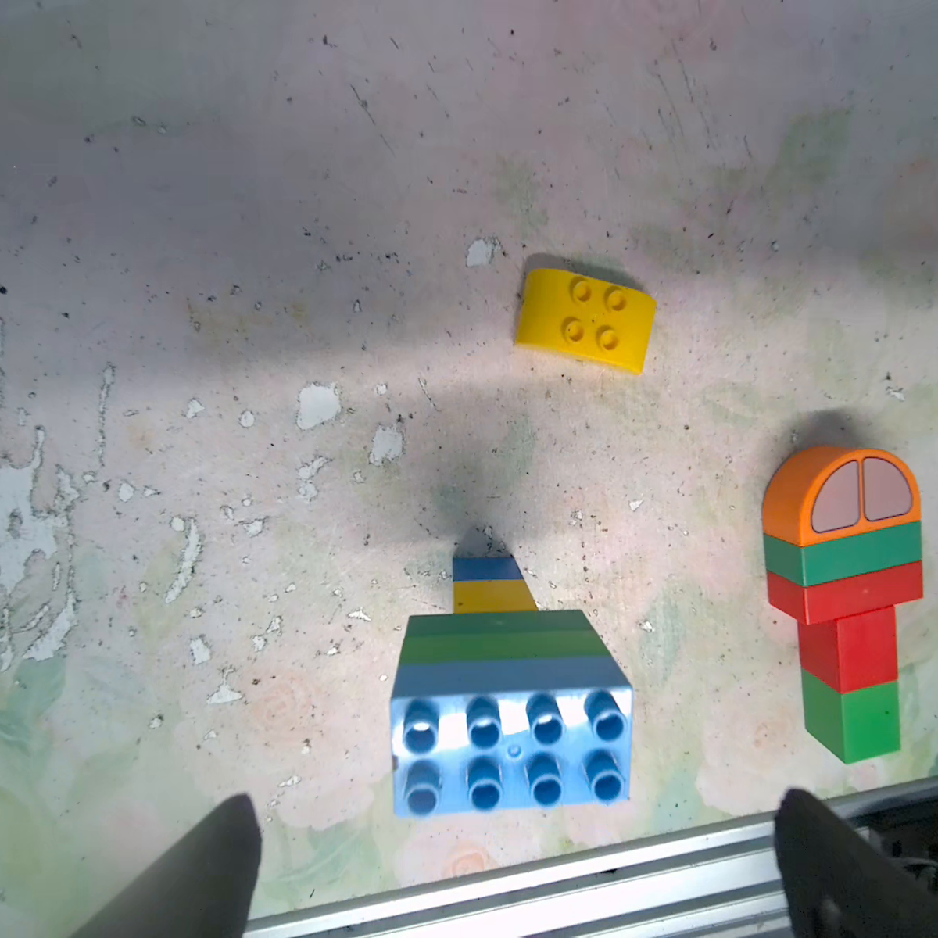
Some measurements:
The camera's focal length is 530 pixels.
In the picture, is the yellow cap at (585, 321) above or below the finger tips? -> above
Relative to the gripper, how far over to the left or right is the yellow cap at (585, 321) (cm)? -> 3.0 centimeters right
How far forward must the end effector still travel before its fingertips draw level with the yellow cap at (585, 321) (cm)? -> 18.2 centimeters
